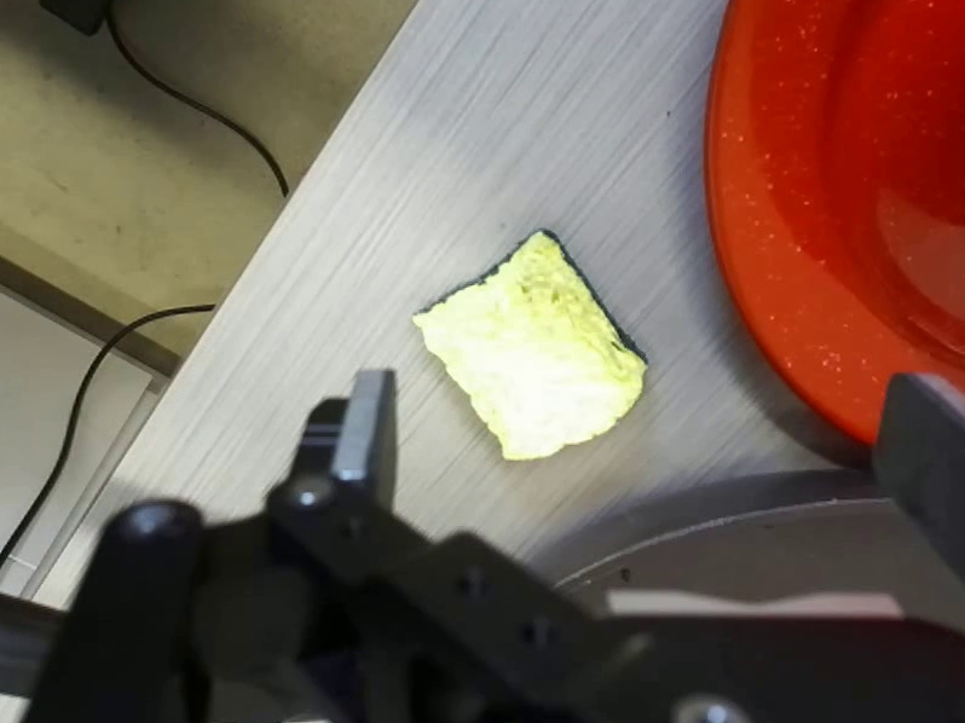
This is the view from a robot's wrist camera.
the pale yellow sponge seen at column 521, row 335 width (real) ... 5.3 centimeters
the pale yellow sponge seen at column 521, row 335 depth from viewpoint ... 27.7 centimeters
